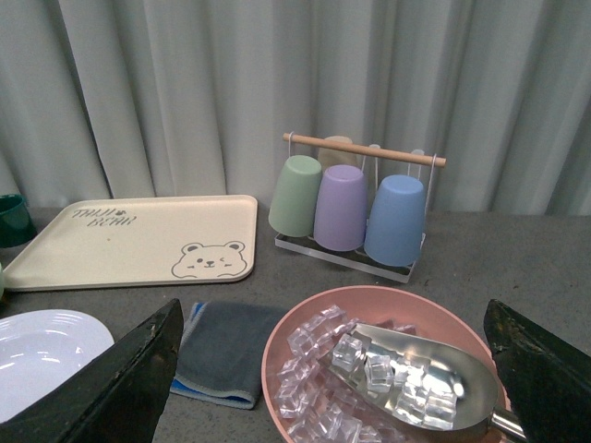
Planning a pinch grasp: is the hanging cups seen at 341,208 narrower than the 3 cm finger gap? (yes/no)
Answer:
No
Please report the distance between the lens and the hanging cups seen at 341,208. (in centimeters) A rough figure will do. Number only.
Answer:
50
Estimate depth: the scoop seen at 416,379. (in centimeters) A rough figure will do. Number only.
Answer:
31
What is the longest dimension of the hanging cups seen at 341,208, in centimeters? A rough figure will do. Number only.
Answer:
12
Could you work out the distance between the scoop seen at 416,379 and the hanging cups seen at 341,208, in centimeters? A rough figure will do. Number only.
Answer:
25
